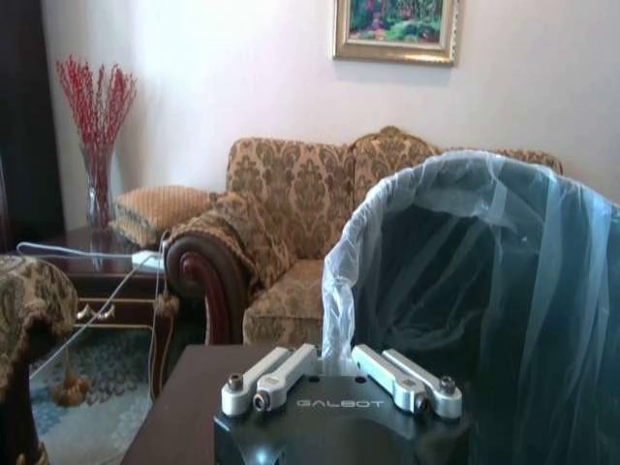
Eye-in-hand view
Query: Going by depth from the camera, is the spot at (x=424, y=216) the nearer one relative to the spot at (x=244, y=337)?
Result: yes
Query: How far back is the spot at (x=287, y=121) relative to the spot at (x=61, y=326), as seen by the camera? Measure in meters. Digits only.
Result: 1.22
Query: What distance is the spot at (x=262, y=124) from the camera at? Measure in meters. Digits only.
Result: 2.11
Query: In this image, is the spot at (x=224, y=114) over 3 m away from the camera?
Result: no
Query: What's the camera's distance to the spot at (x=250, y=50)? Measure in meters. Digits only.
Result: 2.06
